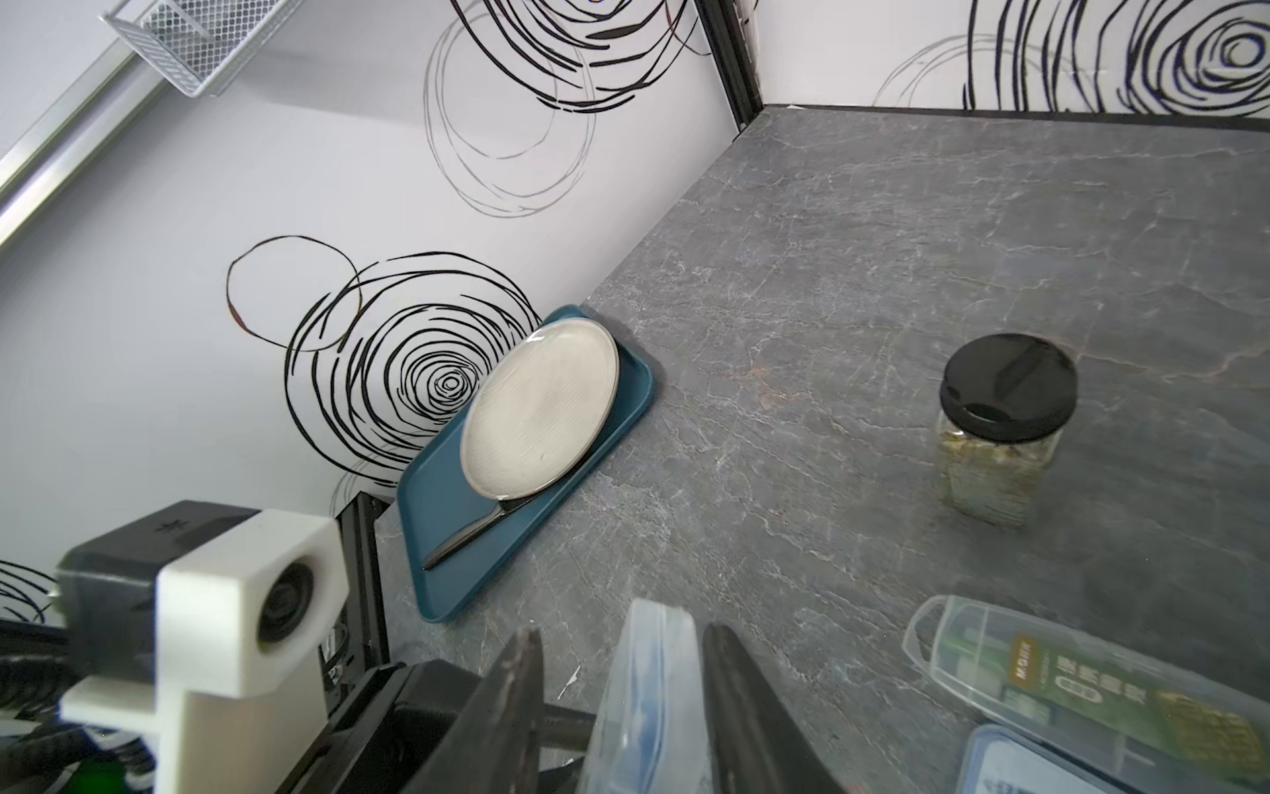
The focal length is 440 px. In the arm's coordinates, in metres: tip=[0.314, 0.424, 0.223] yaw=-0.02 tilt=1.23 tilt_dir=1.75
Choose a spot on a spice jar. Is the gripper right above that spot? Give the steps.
Spice jar: pixel (1007, 390)
Spot straight below the gripper: (816, 744)
Error right in the picture ≈ 0.118 m
Error up in the picture ≈ 0.092 m
Picture right, in the arm's axes = (cos(yaw), sin(yaw)) = (cos(-0.02), sin(-0.02)) = (1.000, -0.020)
Picture up, in the arm's axes = (-sin(yaw), cos(yaw)) = (0.020, 1.000)
Move = error right * picture right + error up * picture up = 0.118 * (1.000, -0.020) + 0.092 * (0.020, 1.000) = (0.120, 0.090) m
Target = tip + move = (0.314, 0.424) + (0.120, 0.090) = (0.434, 0.514) m
Length of the move = sqrt(0.120^2 + 0.090^2) = 0.150 m
Lined up (within 0.02 m)? 0.150 >= 0.02, so no
